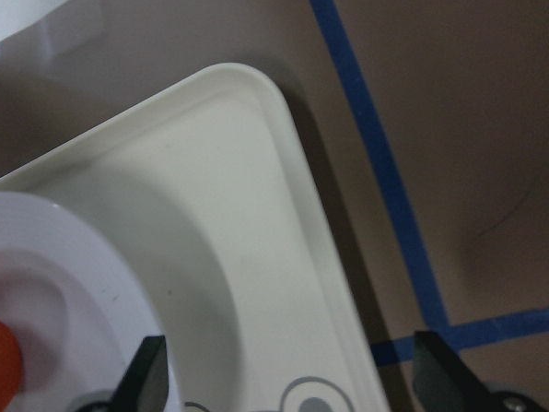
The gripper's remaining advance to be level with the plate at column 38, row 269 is 8.3 cm.
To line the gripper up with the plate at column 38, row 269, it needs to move 13.6 cm to the left.
